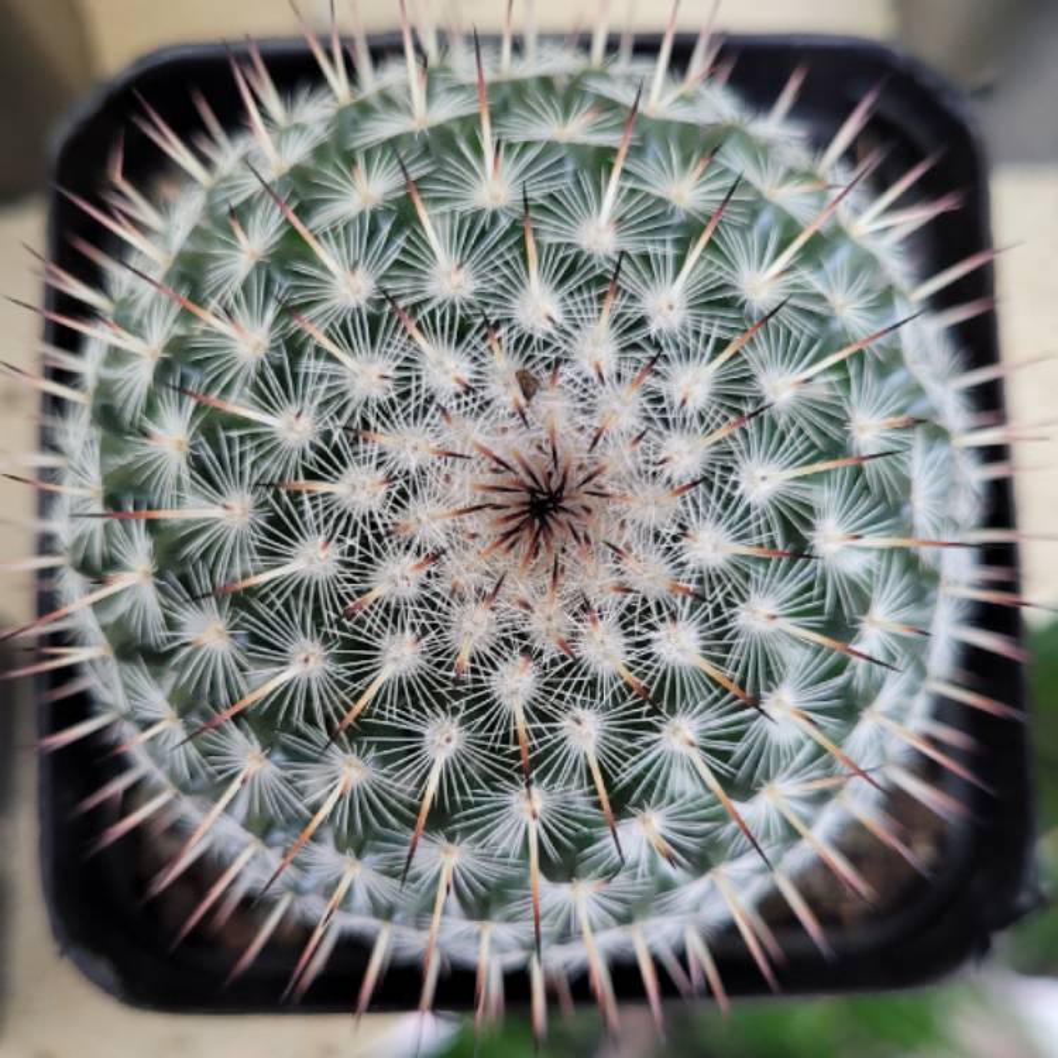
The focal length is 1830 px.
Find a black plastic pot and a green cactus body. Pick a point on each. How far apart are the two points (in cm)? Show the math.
Black plastic pot: pixel (999, 756), depth ≈ 16.2 cm
Green cactus body: pixel (518, 511), depth ≈ 11.7 cm
Offset across the image ≈ 4.7 cm
Depth offset = 16.2 − 11.7 = 4.5 cm
Straight-line distance = √(offset across the image² + depth offset²) = √(4.7² + 4.5²) = 6.5 cm
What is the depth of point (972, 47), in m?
0.201
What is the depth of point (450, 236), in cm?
12.2
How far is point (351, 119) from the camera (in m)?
0.135
